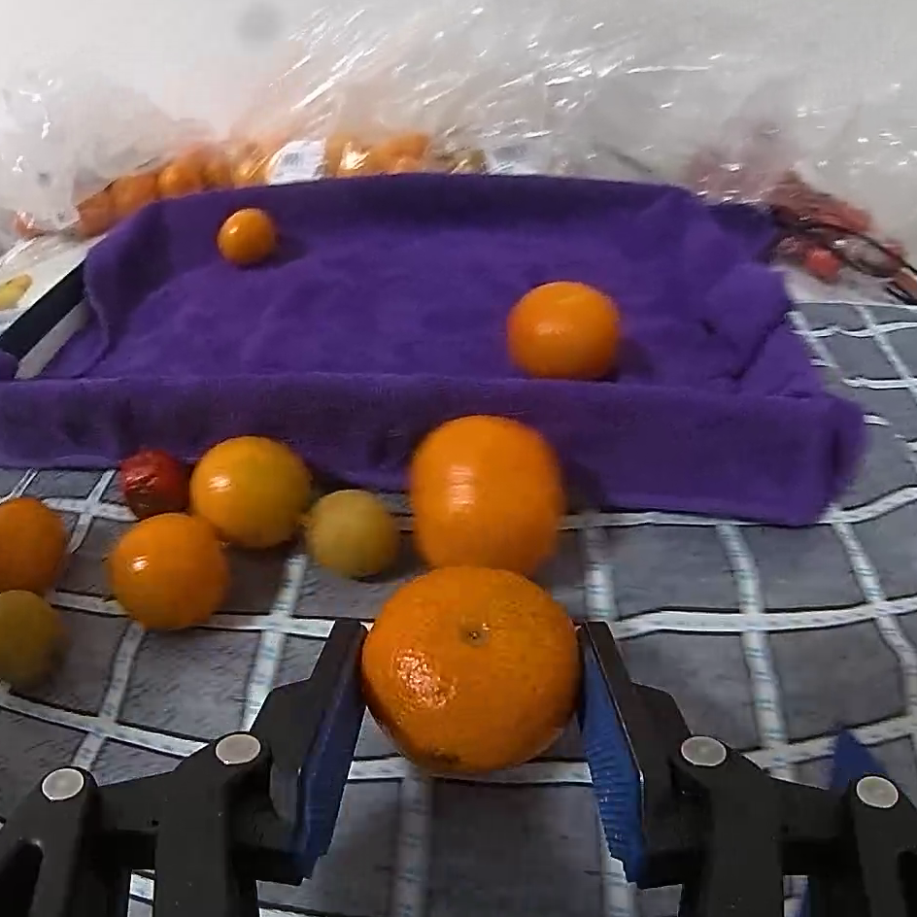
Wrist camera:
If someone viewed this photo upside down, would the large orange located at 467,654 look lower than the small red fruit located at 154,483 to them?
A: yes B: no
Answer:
B
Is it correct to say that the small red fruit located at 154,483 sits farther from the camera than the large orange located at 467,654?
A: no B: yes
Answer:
B
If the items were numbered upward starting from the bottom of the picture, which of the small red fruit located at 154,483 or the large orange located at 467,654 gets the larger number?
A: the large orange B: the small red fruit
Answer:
B
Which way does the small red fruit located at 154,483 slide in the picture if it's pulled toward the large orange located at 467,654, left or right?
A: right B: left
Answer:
A
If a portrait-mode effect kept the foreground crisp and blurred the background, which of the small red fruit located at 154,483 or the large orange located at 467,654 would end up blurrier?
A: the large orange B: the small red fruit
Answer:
B
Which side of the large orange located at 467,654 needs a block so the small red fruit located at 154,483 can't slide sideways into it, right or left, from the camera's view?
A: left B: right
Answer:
A
